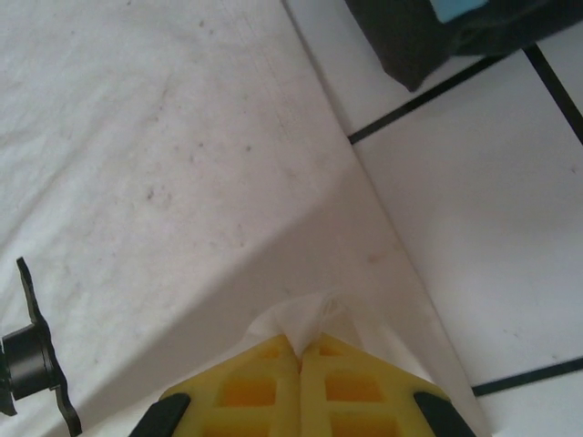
Which is farther away in this picture, the spot at pixel (352, 209) or the dark grey t-shirt @ (428, 41)? My answer is the spot at pixel (352, 209).
Which is nearest the camera out of the spot at pixel (465, 59) and the spot at pixel (301, 127)? The spot at pixel (465, 59) is closer to the camera.
Now find how far the spot at pixel (360, 171) is from the dark grey t-shirt @ (428, 41). Estimated: 2 in.
Work out which of the spot at pixel (360, 171) and the spot at pixel (525, 37) is closer to the camera. the spot at pixel (525, 37)
Is the camera more than 3.8 in away from the spot at pixel (290, 420)? Yes or no? No.
